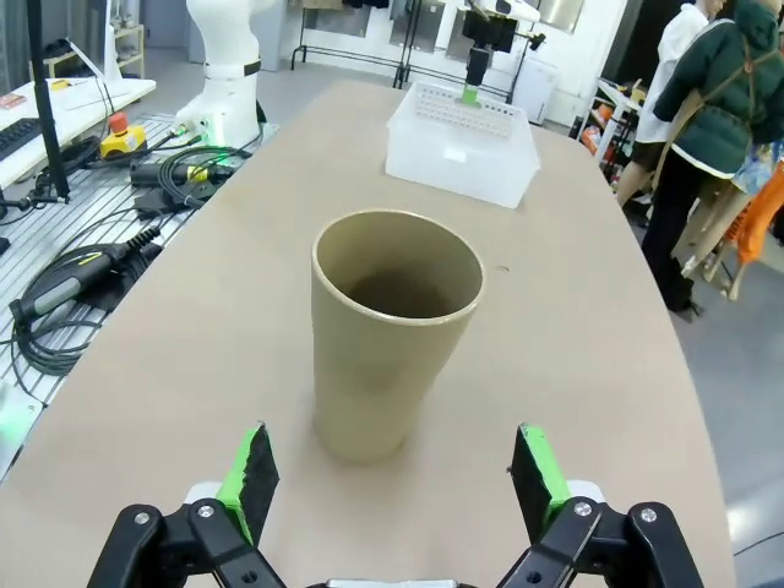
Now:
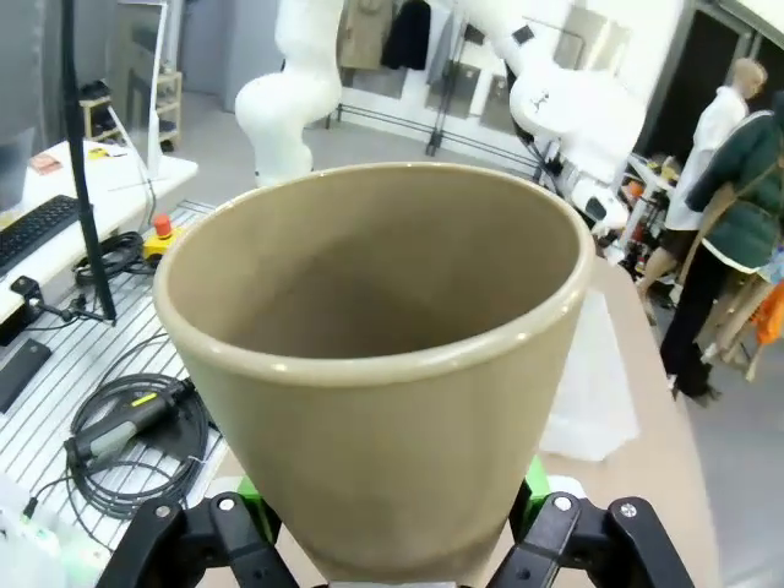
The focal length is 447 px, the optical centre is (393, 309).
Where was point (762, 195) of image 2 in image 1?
[729, 100]
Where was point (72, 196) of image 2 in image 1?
[35, 116]
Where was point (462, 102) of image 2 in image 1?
[427, 37]
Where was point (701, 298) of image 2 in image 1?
[675, 202]
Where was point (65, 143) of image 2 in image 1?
[30, 83]
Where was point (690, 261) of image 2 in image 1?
[661, 167]
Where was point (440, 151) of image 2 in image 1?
[407, 84]
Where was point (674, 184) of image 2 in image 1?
[643, 103]
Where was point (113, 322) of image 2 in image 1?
[67, 204]
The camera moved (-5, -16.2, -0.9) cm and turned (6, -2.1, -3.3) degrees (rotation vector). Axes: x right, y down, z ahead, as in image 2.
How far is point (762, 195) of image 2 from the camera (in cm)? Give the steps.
Match in image 1: (729, 100)
Lens distortion: too large to triangulate
Depth by eye ~ 128.4 cm
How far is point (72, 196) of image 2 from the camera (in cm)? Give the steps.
Match in image 1: (35, 116)
Lens distortion: too large to triangulate
Depth by eye ~ 85.2 cm
